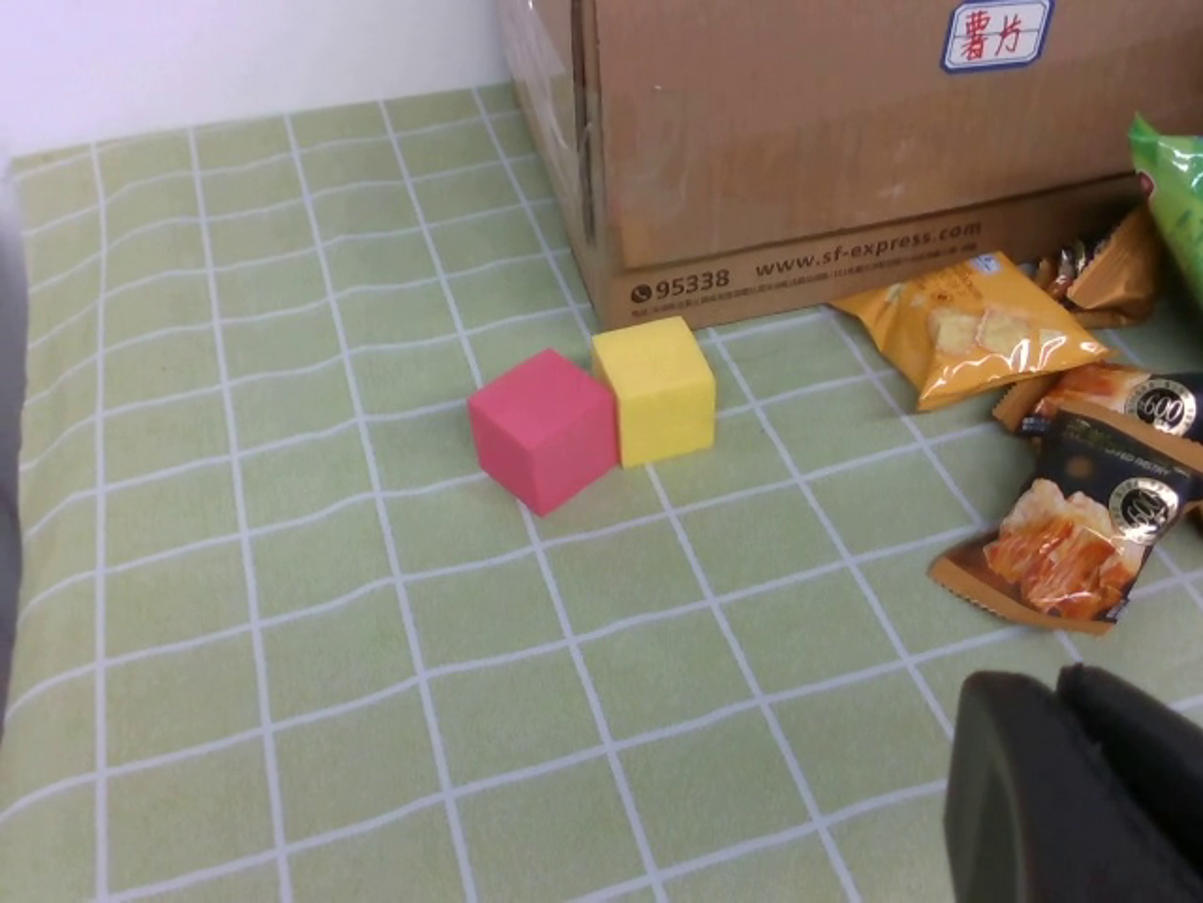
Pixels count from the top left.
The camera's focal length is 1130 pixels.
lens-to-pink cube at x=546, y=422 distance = 39.0 centimeters
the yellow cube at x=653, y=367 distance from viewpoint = 40.7 centimeters
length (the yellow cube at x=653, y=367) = 5.1 centimeters
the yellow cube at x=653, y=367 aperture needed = 3.5 centimeters
